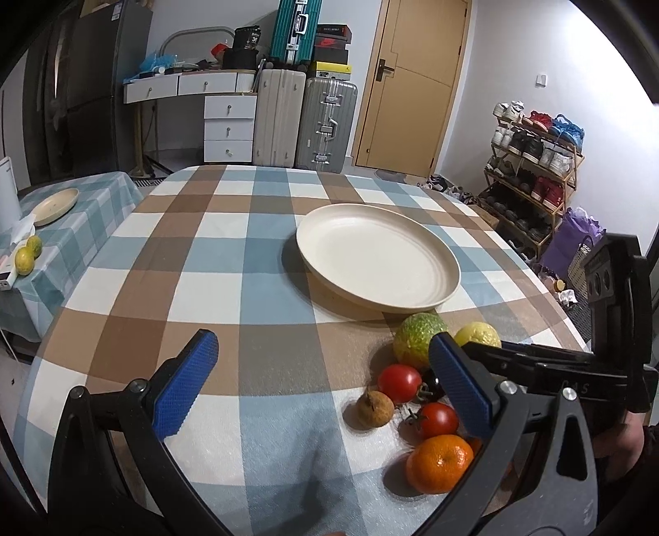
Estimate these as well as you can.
The distance from the camera to the checked tablecloth seen at (255, 256) is 0.273 m.
The distance between the camera and the rough brown round fruit seen at (374, 409) comes out to 0.136 m.
Between the surface at (346, 404) and the round cream plate seen at (447, 264), the one that comes first in depth is the surface at (346, 404).
The camera is separated from the surface at (523, 345) by 0.168 m.
